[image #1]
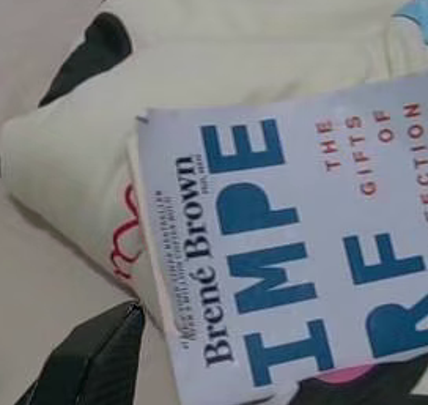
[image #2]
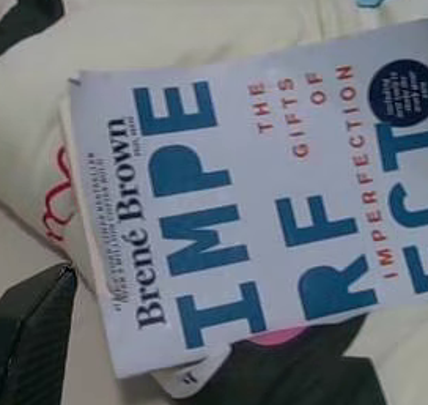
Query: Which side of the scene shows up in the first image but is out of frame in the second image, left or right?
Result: left
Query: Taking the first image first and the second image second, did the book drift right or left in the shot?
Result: left
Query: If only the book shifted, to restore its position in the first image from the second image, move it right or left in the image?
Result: right
